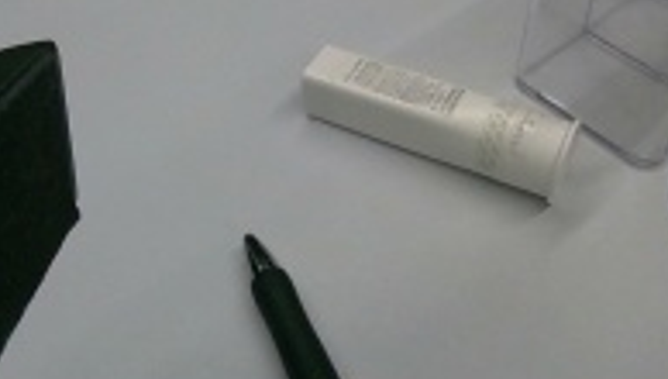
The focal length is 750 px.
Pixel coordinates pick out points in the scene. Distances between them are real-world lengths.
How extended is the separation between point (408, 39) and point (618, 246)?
0.366 feet

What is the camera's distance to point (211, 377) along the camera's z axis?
0.20 metres

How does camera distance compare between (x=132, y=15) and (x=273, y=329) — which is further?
(x=132, y=15)

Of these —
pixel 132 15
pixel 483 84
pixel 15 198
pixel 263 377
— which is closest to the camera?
pixel 15 198

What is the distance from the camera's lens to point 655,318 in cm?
20.9

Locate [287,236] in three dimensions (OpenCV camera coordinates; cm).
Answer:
(-1.4, 1.4, 22.9)

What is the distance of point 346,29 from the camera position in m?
0.29

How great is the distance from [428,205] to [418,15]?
0.10 metres

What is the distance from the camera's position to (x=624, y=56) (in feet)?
0.72

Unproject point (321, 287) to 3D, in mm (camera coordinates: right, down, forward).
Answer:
(-4, 27, 217)

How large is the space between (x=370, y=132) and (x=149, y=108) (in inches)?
3.18

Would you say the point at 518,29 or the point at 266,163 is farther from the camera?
the point at 518,29

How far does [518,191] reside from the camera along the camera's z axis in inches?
9.39

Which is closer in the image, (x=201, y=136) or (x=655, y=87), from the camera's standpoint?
(x=655, y=87)

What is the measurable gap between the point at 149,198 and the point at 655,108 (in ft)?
0.52

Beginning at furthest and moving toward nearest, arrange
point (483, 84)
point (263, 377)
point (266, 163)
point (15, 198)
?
1. point (483, 84)
2. point (266, 163)
3. point (263, 377)
4. point (15, 198)

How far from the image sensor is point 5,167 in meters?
0.08

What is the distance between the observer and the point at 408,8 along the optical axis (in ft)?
0.98

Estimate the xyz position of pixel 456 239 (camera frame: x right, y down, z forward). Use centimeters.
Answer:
(3.6, 1.4, 22.7)

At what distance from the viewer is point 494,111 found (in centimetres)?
22.8

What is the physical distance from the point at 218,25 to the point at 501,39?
0.366ft

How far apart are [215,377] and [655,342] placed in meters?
0.12

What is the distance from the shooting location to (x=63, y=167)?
0.304 ft
